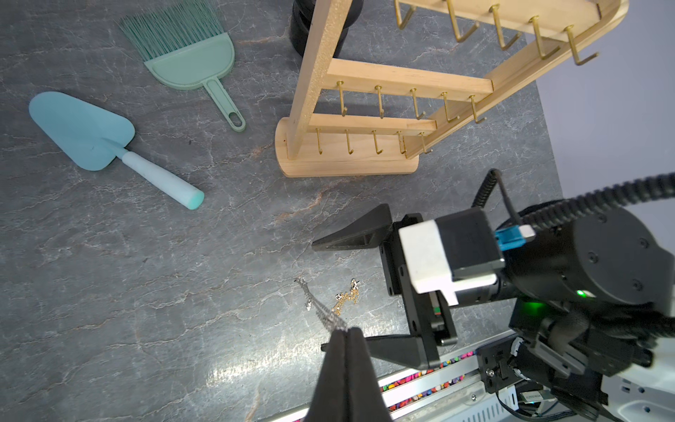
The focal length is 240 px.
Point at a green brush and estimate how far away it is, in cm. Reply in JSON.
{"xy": [194, 62], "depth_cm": 34.1}
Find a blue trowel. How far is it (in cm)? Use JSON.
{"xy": [87, 134], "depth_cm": 28.9}
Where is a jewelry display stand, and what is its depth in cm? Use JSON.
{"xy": [317, 72], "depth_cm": 19.1}
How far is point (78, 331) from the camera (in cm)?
26.5
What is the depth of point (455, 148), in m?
0.48
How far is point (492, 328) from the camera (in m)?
0.44
